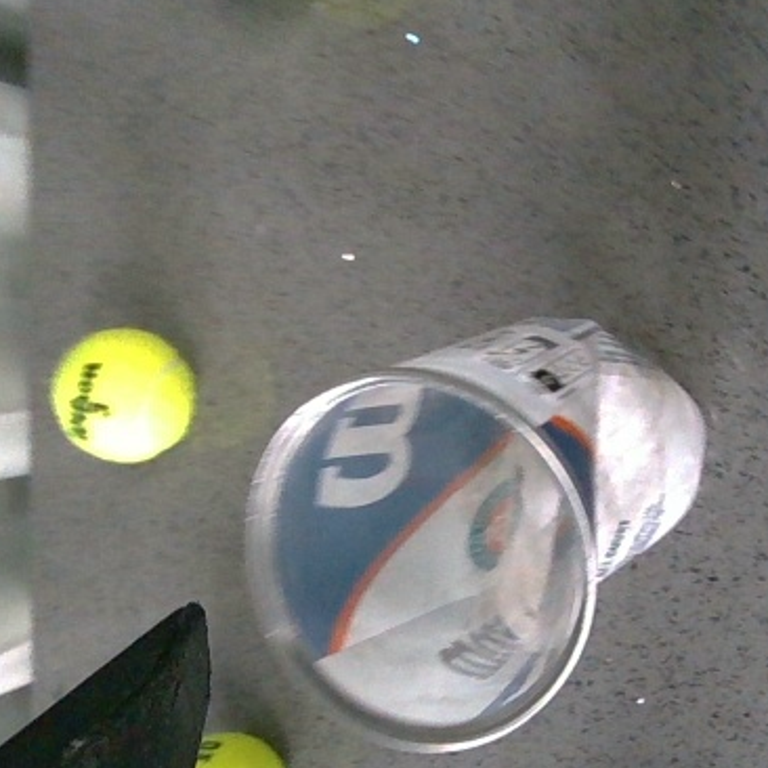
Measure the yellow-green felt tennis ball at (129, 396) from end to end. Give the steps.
Real size: about 6.8 cm
Opposite edges: (51, 396), (194, 396)
Size in pixels = 194 - 51 = 143 px
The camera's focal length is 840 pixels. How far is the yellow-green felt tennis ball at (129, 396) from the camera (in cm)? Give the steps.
Depth = focal length * real size / size in pixels = 840 * 6.8 / 143 = 39.9 cm
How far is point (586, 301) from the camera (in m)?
0.349
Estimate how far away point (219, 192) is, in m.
0.430
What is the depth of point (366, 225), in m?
0.391
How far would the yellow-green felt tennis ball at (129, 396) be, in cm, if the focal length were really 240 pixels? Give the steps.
Depth = focal length * real size / size in pixels = 240 * 6.8 / 143 = 11.4 cm
